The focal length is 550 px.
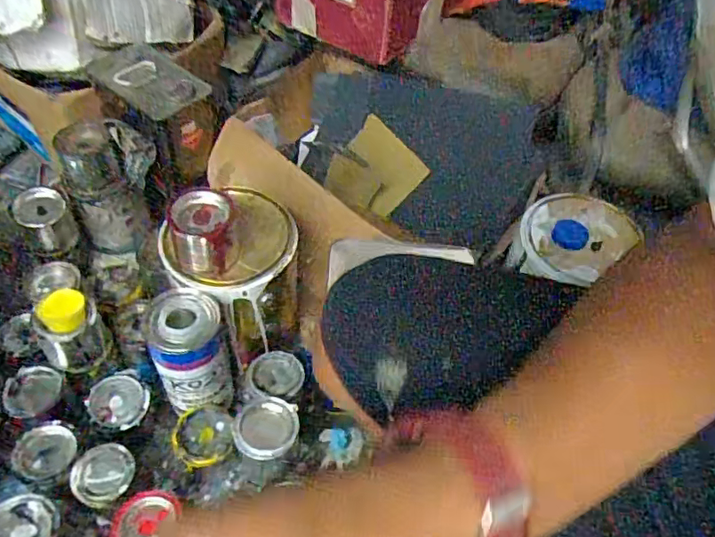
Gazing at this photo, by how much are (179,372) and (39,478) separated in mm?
194

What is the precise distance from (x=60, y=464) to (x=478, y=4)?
3.295 feet

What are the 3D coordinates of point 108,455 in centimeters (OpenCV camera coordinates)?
(-28.3, 21.3, 62.9)

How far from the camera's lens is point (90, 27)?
2.531 feet

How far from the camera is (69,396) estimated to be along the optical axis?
666 millimetres

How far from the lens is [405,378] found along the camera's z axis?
32.3 centimetres

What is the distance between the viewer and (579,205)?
0.737 m

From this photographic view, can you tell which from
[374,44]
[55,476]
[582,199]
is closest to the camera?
[55,476]

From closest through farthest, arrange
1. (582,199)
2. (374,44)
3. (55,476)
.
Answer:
(55,476)
(582,199)
(374,44)

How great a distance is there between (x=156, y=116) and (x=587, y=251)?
0.586 meters

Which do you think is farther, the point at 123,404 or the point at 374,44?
the point at 374,44

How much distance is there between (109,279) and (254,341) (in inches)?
9.36

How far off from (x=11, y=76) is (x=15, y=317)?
0.362 metres

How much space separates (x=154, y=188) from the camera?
80.8 centimetres

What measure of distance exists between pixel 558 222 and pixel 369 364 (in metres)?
0.459

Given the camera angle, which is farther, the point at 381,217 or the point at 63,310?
the point at 381,217

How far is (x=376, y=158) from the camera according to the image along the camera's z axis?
0.914 metres

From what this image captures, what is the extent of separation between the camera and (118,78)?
0.760m

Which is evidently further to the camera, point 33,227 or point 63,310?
point 33,227

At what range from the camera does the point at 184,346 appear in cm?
59.7

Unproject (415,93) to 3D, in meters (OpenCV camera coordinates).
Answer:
(0.098, -0.295, 0.936)

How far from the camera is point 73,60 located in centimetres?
78.0

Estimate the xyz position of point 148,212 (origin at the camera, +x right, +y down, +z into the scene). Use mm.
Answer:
(-313, -83, 830)
